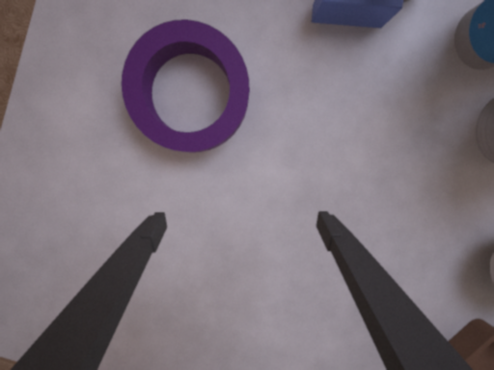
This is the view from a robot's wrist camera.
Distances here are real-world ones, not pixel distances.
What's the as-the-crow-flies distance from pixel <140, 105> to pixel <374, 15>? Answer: 221 millimetres
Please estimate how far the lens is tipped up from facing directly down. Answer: 6 degrees
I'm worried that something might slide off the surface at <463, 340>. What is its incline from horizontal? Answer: 90 degrees
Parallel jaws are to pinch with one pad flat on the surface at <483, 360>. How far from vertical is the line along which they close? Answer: 0 degrees
